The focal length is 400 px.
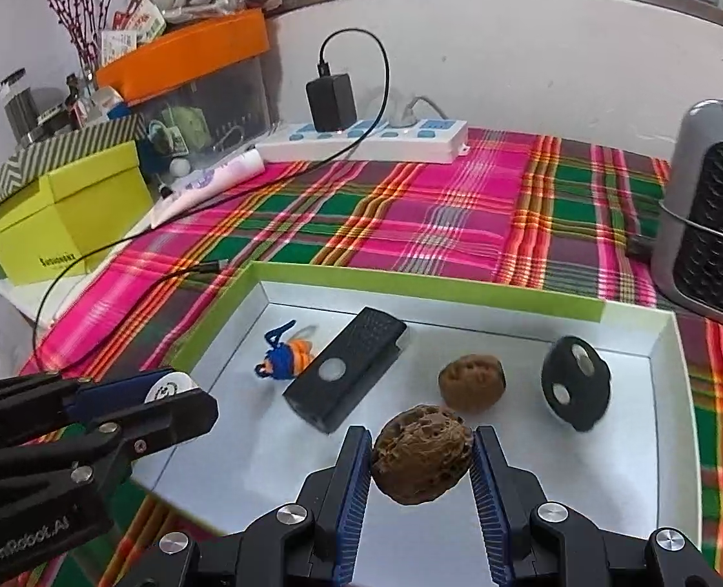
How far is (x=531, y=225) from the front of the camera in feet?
0.905

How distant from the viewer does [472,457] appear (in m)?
0.103

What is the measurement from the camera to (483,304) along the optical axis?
0.194 metres

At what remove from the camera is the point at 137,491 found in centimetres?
17.4

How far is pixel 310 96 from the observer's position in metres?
0.418

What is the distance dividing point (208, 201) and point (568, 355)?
40.1 cm

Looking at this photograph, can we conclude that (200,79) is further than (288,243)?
Yes

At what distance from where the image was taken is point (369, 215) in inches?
12.73

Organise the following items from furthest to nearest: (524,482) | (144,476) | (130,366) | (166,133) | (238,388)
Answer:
1. (166,133)
2. (130,366)
3. (238,388)
4. (144,476)
5. (524,482)

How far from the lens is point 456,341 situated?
0.206m

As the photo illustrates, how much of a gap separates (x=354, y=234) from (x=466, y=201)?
0.097 m

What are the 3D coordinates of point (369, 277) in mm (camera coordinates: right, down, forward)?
(4, -8, 212)

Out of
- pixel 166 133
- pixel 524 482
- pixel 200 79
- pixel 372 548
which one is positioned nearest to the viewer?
pixel 524 482

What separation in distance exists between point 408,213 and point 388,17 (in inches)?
14.11

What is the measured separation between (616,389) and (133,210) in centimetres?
53.1

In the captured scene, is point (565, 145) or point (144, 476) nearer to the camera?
point (144, 476)

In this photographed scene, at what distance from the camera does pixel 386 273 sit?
20.7cm

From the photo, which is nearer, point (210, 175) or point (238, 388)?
point (238, 388)

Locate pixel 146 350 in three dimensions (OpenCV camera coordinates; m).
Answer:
(-0.158, 0.037, 0.258)

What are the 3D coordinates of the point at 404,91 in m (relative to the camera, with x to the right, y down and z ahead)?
(0.054, -0.299, 0.530)

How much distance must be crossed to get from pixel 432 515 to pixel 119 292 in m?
0.336

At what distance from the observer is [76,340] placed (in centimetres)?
29.3

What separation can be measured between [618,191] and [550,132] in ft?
0.667
